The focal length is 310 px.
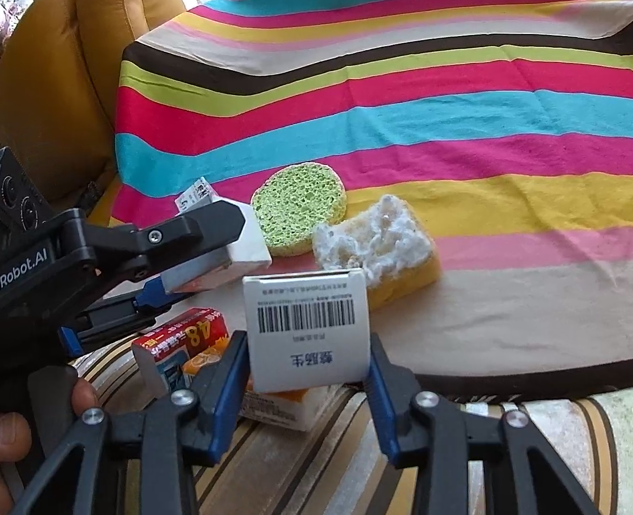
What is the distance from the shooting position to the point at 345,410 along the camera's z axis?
0.14m

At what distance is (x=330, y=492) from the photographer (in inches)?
3.92

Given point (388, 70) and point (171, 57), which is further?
point (171, 57)

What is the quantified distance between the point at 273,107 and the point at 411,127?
7.40 inches

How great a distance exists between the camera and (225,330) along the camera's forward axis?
0.19 metres

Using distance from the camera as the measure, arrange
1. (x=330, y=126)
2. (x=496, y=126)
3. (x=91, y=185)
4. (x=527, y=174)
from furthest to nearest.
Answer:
1. (x=91, y=185)
2. (x=330, y=126)
3. (x=496, y=126)
4. (x=527, y=174)

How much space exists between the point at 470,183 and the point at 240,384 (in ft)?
0.60

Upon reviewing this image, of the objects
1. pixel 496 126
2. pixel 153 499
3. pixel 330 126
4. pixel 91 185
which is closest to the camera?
pixel 153 499

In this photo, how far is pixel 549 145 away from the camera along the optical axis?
0.573 feet

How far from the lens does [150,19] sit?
34.9 centimetres

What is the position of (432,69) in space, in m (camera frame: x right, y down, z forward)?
(0.125, -0.198, 0.270)

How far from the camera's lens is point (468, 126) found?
0.698 ft

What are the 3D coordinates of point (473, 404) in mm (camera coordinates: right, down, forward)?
(78, 72, 127)

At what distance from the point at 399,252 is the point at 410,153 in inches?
4.17

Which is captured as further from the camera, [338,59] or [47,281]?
[338,59]

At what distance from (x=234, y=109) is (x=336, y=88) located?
0.15 m

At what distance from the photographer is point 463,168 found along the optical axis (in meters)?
0.20

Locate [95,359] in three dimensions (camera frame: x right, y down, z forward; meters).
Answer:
(-0.190, 0.088, 0.209)

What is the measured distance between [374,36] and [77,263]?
458 mm

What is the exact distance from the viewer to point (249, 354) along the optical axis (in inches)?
4.17

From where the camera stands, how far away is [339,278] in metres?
0.11

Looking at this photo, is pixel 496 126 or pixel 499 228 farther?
pixel 496 126

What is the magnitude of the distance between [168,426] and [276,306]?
0.176ft
